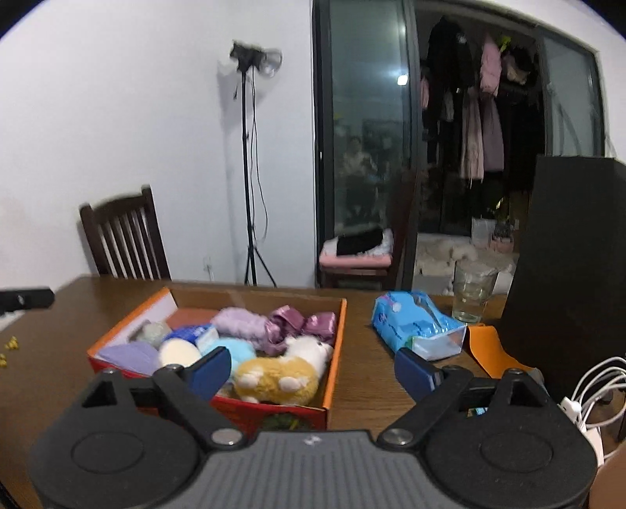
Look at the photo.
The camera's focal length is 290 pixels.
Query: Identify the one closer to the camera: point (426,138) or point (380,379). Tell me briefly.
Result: Should be point (380,379).
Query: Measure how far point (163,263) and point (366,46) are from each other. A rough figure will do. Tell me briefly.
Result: My estimate is 1809 millimeters.
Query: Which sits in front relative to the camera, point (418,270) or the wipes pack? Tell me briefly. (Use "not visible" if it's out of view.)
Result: The wipes pack is closest.
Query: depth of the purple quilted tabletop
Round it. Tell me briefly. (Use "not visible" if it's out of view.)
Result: not visible
